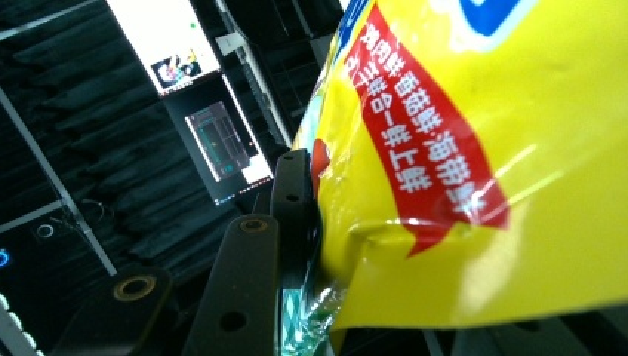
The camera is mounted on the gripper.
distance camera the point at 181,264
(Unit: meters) 2.28
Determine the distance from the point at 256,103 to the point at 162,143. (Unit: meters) 0.77
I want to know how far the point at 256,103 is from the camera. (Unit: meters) 1.79
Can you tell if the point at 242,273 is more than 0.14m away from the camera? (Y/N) N
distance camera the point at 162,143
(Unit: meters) 2.11
